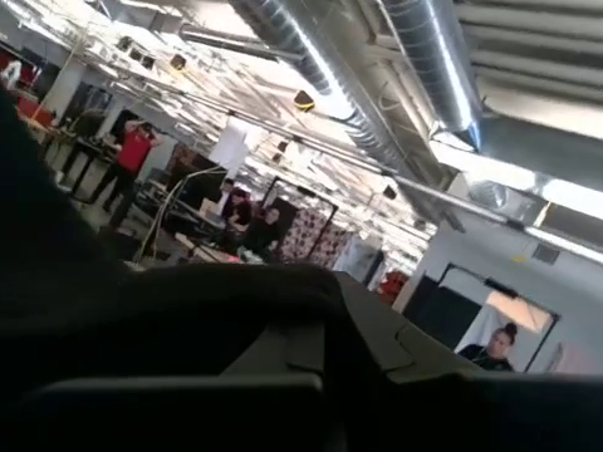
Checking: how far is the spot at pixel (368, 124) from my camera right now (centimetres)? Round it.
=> About 411 centimetres from the camera.
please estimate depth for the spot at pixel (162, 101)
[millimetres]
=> About 4755 millimetres.
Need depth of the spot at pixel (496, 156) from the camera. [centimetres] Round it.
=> About 296 centimetres from the camera.
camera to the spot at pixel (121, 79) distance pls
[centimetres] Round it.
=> It's 471 centimetres away.
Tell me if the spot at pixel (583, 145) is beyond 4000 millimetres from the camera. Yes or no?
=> No
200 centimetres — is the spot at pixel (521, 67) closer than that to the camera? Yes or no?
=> No
